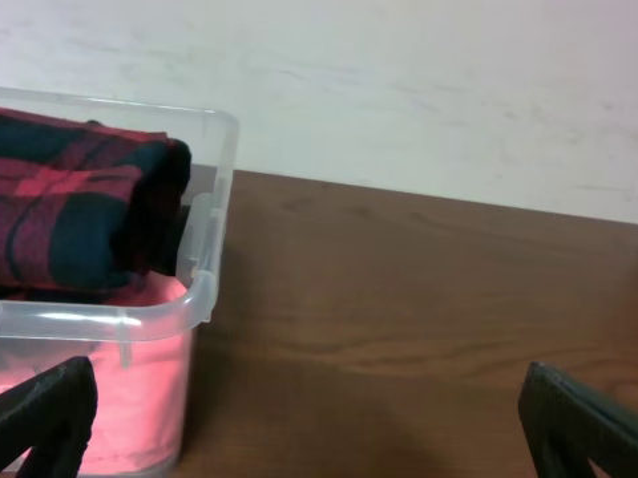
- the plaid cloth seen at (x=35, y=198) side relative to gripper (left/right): Left.
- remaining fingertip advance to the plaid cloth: 9cm.
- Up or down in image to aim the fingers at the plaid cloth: Up.
